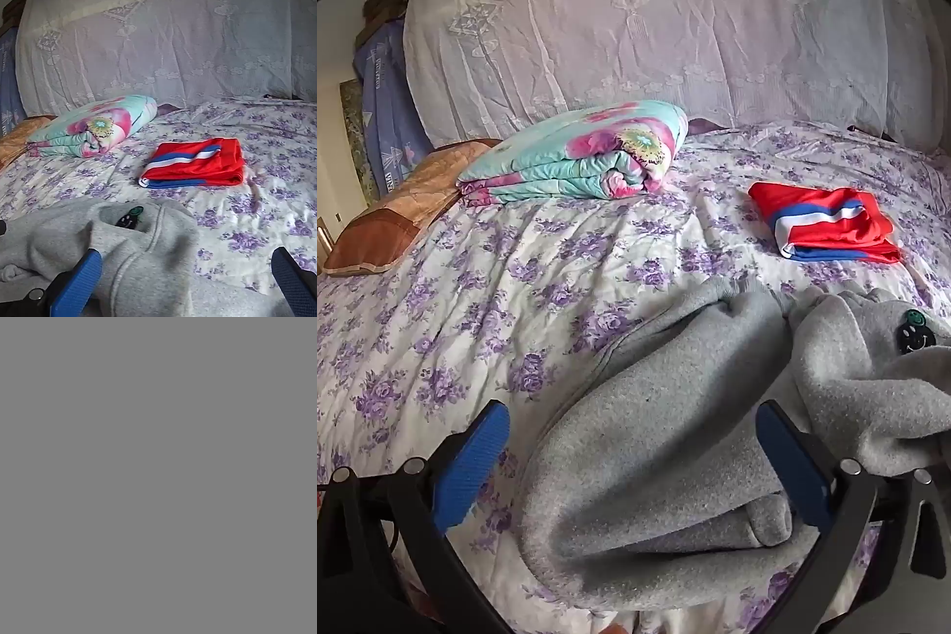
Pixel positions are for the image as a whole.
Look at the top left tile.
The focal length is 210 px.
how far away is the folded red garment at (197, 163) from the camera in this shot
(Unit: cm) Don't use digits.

forty-five centimetres

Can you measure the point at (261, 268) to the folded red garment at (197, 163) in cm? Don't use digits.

twenty-seven centimetres

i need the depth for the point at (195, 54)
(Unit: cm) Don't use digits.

eighty-one centimetres

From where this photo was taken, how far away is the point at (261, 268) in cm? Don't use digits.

twenty-one centimetres

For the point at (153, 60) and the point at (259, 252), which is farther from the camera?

the point at (153, 60)

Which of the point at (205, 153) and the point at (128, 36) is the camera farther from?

the point at (128, 36)

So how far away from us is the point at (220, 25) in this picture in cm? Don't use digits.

seventy-one centimetres

